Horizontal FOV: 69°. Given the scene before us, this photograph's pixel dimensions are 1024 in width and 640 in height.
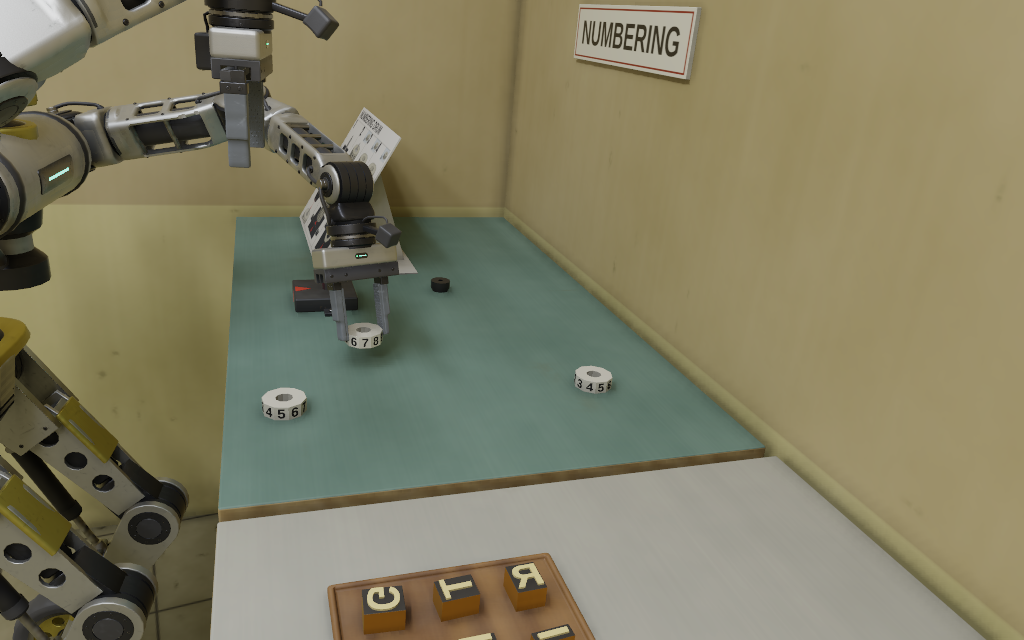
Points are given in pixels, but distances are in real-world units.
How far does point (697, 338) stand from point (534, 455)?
1.201 ft

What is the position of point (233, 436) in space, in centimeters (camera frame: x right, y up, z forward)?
(-32.8, -13.7, 87.5)

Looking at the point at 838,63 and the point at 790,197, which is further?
the point at 790,197

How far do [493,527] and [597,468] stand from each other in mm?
177

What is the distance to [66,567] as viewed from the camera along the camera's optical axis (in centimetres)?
108.4

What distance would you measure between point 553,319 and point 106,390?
121.0cm

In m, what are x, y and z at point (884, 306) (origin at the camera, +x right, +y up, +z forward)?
(0.391, 0.014, 0.780)

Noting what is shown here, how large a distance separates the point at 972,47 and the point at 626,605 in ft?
1.95

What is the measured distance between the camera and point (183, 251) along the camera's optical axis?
176.7 centimetres

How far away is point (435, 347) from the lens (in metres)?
1.16

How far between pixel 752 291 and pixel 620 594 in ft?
1.56

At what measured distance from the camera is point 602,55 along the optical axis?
136.7 centimetres

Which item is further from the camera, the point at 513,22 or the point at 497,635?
the point at 513,22

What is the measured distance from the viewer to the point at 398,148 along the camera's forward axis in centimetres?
183.0

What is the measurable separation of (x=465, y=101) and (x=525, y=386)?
101.3 centimetres

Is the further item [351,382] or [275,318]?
[275,318]

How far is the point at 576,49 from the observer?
147.5cm

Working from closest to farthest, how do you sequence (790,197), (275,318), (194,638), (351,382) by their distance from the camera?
(790,197) → (351,382) → (275,318) → (194,638)

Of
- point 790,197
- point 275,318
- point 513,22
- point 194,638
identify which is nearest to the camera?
point 790,197

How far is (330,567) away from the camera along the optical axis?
27.00 inches

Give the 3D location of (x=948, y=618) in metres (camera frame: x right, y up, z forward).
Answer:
(0.406, -0.278, 0.692)

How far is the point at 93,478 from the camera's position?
129.5 cm

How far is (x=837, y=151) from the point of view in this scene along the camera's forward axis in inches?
32.85
